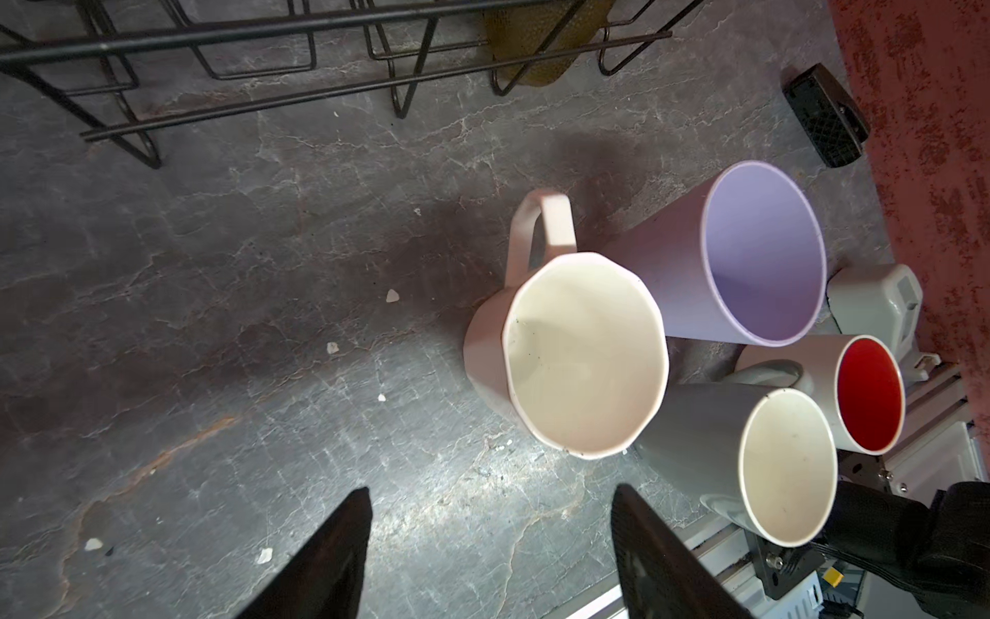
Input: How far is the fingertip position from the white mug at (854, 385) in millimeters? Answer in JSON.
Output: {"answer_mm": 351}
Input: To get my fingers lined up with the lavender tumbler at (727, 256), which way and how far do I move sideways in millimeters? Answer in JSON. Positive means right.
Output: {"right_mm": 150}
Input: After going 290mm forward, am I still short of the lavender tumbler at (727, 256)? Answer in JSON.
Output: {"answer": false}
